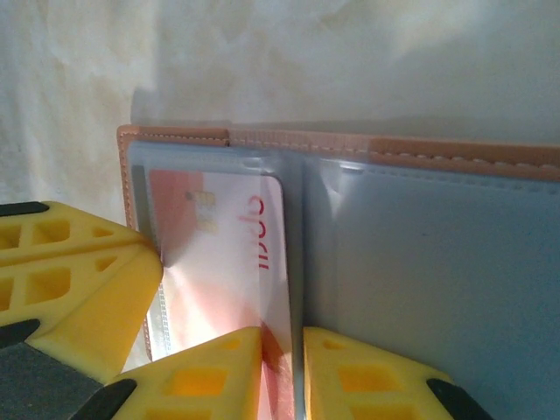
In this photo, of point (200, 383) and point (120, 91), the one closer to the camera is point (200, 383).
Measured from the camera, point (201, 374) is 7cm away.
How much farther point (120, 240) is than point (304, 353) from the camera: 2cm.
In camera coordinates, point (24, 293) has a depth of 9cm.
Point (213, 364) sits 7cm from the camera.
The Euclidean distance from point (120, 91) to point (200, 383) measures 11cm.
